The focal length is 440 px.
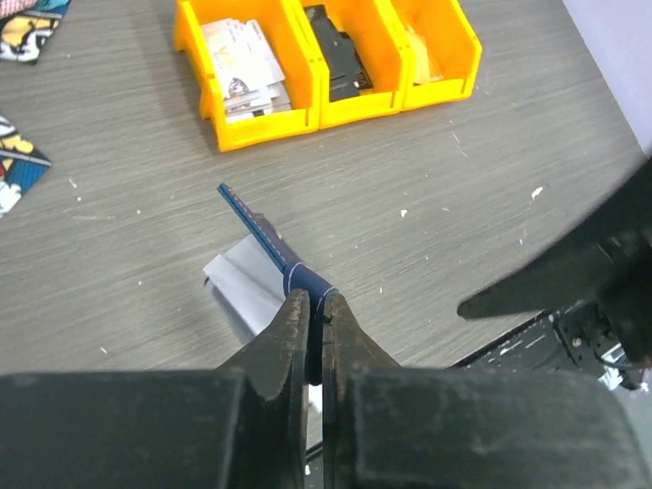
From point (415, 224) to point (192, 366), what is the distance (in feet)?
1.017

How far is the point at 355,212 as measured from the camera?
20.81 inches

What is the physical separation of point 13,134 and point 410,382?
492 mm

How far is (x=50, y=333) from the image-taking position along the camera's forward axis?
386 millimetres

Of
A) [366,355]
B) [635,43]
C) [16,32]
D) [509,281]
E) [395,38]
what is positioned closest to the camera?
[366,355]

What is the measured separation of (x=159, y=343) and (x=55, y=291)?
10.4cm

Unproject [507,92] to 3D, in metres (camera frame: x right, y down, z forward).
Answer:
(0.281, -0.235, 0.681)

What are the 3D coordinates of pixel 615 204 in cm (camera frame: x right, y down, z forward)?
(12.3, -1.7, 18.6)

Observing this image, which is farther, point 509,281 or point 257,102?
point 257,102

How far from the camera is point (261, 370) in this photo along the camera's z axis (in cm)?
8.1

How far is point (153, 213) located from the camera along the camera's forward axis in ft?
1.461

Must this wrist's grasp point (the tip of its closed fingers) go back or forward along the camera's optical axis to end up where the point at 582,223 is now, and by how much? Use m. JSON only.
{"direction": "forward", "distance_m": 0.048}

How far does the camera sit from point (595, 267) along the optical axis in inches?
7.90

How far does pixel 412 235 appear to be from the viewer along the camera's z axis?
54.9 cm

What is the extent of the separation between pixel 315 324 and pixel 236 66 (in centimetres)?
44.1

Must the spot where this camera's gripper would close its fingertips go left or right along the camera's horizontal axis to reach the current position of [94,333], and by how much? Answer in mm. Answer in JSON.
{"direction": "left", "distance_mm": 208}

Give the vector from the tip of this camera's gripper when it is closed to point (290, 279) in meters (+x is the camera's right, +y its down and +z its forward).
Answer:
(-0.008, -0.006, 0.007)

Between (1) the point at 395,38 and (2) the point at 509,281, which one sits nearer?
(2) the point at 509,281

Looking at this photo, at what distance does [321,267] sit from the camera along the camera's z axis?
495 millimetres

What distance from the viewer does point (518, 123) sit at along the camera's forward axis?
0.670m

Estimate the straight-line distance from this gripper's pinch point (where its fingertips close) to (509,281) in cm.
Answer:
11.2

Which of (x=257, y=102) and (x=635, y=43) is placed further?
(x=635, y=43)

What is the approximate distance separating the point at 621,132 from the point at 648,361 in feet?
2.320

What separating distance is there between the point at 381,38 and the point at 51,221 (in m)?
0.418

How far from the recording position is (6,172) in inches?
15.76

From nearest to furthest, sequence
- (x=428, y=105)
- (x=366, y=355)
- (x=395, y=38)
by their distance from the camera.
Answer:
(x=366, y=355) → (x=395, y=38) → (x=428, y=105)

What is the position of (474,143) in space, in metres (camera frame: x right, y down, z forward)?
(0.210, -0.144, 0.627)
